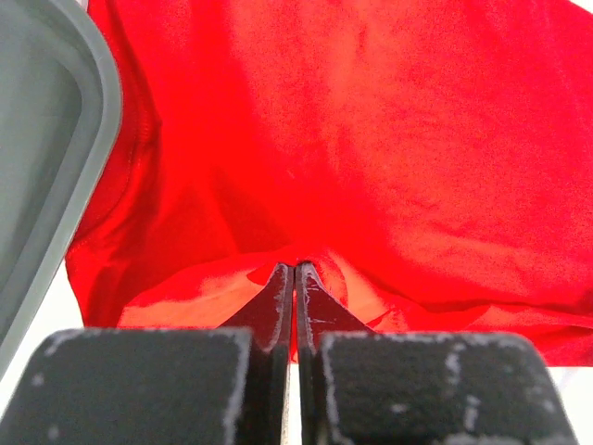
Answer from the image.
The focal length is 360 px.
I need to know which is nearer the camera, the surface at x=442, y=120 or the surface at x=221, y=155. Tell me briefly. The closer one is the surface at x=221, y=155.
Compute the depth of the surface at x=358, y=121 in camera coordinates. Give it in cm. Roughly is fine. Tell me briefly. Roughly 29 cm from the viewpoint.
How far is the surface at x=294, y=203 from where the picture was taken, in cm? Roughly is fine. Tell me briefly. It's roughly 29 cm from the lens.
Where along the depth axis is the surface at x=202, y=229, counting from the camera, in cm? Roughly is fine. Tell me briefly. The camera is 27 cm from the surface at x=202, y=229.
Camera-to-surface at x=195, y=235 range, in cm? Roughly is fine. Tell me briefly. That's 27 cm.
